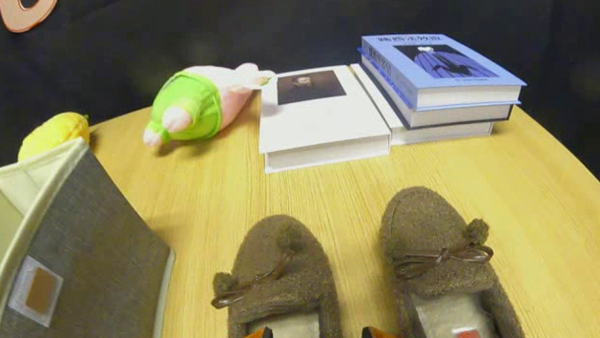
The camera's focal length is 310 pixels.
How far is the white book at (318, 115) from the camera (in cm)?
42.7
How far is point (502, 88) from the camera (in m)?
0.322
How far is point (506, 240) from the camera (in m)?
0.272
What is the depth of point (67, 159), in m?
0.163
